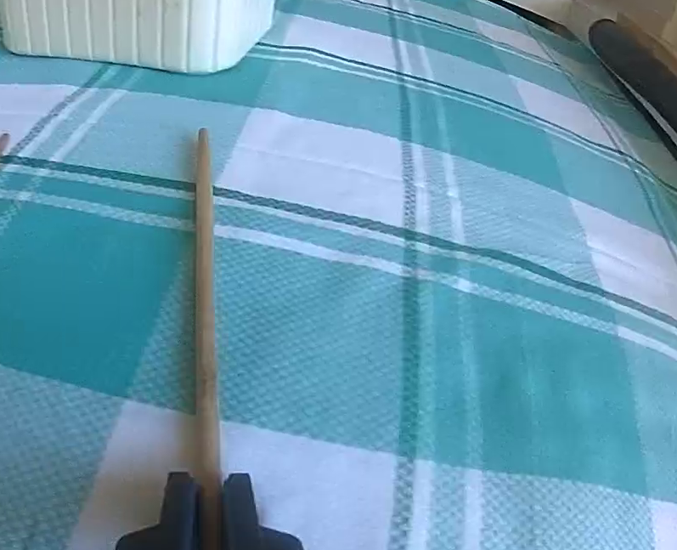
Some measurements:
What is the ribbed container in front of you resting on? The ribbed container is resting on a checked cloth.
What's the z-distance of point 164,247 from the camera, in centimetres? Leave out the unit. 17.2
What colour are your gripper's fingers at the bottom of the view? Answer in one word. Black
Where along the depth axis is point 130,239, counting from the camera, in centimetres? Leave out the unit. 17.2
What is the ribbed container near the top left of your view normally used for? It is normally used for holding or storing things.
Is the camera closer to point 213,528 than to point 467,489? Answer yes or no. yes
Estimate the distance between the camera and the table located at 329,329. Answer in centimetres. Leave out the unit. 16.5
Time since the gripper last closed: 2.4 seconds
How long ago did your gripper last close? My gripper last closed 2.4 seconds ago.
